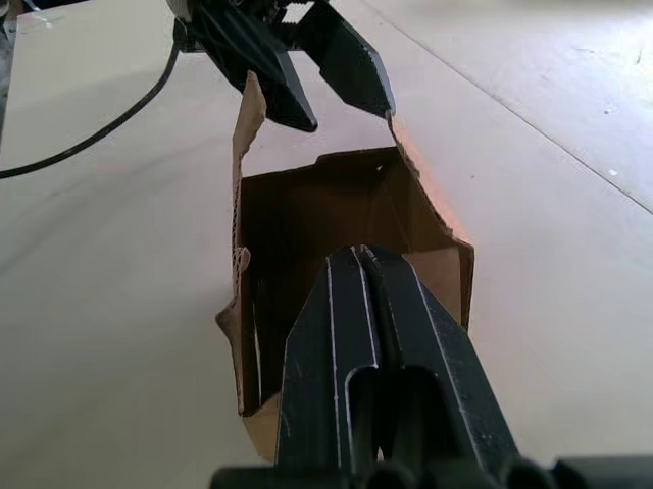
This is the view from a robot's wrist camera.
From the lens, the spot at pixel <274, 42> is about 158 millimetres away.
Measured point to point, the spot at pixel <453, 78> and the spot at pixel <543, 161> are 112 millimetres apart.
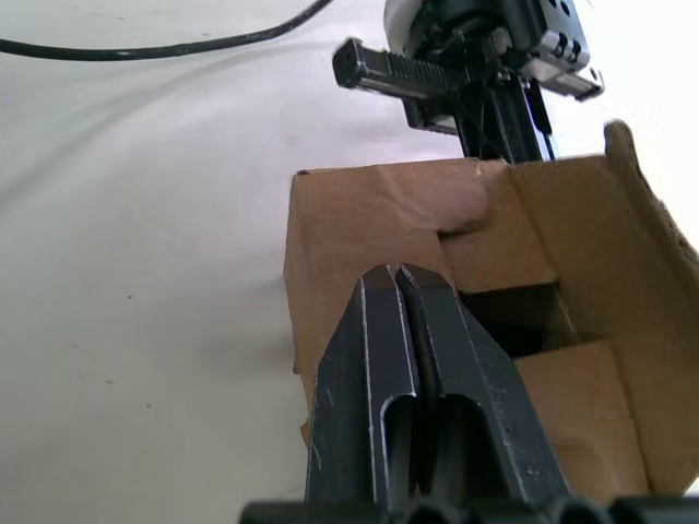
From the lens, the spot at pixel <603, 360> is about 97 millimetres away.
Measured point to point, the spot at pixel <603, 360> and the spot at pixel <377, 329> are 61 millimetres apart.
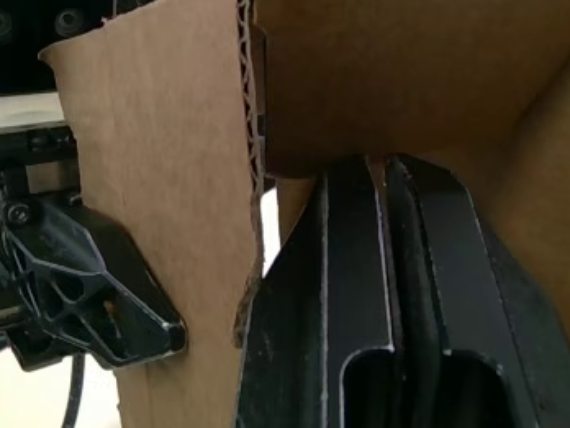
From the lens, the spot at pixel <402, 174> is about 83 millimetres away.
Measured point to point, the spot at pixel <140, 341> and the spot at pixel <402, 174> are 63 millimetres apart.
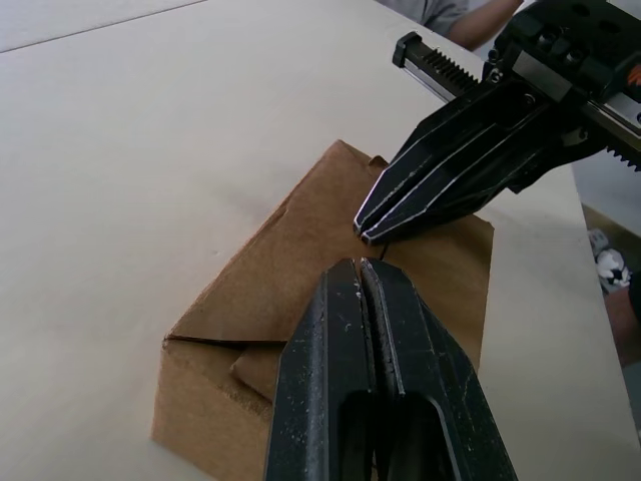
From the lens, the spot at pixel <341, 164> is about 134 millimetres away.
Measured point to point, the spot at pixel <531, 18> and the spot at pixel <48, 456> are 185 millimetres apart.
